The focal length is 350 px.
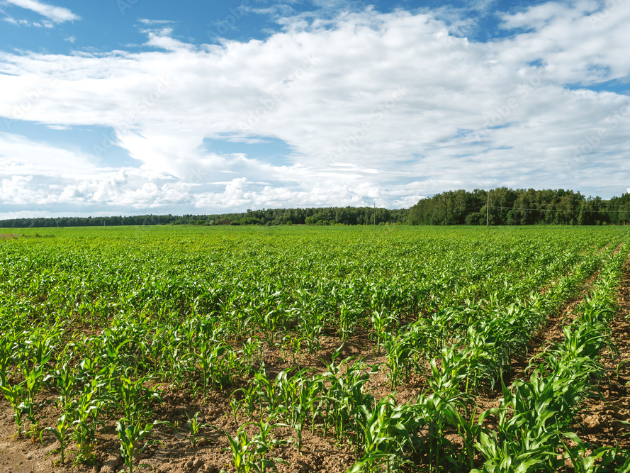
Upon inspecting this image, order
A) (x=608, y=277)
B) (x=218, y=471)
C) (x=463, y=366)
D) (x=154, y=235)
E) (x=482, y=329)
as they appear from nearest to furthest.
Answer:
(x=218, y=471) → (x=463, y=366) → (x=482, y=329) → (x=608, y=277) → (x=154, y=235)

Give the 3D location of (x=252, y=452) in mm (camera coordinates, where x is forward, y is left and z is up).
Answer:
(3364, 602, -2091)

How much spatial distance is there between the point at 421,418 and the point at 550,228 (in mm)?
72711

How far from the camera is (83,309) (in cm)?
746

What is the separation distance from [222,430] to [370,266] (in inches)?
429

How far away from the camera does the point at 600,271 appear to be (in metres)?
13.2

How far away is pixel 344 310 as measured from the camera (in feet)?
21.8

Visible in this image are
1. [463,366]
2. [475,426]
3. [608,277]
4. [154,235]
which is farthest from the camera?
[154,235]

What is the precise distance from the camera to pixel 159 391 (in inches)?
180

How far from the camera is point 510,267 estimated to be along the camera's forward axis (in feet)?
49.5

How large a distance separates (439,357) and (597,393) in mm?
1833

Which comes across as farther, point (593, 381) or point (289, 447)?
point (593, 381)

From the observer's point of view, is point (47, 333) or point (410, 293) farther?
point (410, 293)

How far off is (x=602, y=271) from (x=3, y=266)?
2110cm

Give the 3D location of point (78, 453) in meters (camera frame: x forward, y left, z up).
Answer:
(3.52, 2.38, -2.18)

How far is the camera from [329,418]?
3.91 metres

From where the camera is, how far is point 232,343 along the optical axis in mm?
6661

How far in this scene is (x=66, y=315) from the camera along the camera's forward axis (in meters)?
7.73

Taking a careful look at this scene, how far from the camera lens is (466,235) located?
39.7m

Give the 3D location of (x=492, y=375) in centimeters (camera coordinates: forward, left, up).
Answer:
(508, -264, -206)

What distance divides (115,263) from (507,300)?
13.7 m

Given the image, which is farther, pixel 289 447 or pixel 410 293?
pixel 410 293

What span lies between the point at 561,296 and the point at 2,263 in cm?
1819
